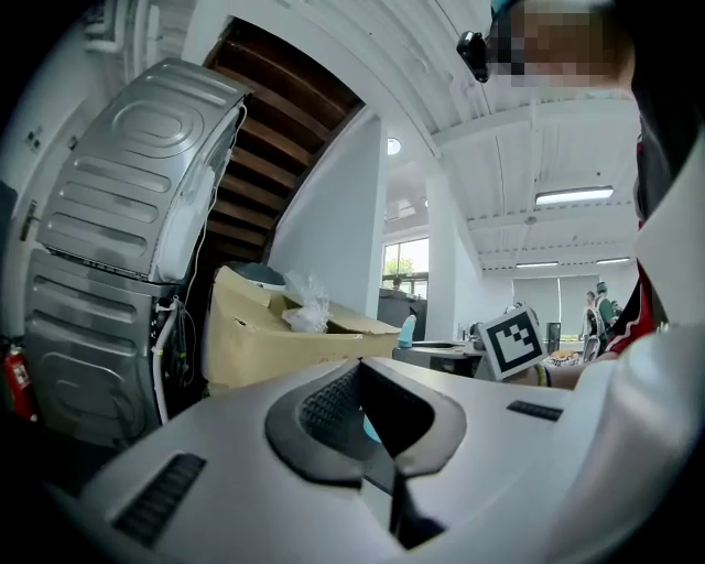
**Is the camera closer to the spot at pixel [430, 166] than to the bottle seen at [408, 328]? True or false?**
false

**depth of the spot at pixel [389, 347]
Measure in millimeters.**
~496 millimeters

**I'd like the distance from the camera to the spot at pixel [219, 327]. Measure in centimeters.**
~27.8 centimeters

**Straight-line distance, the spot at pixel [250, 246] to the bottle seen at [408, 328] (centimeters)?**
~216.9 centimeters

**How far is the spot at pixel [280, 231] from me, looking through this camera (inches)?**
~77.9 inches

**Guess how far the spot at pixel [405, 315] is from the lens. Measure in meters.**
~1.307 meters

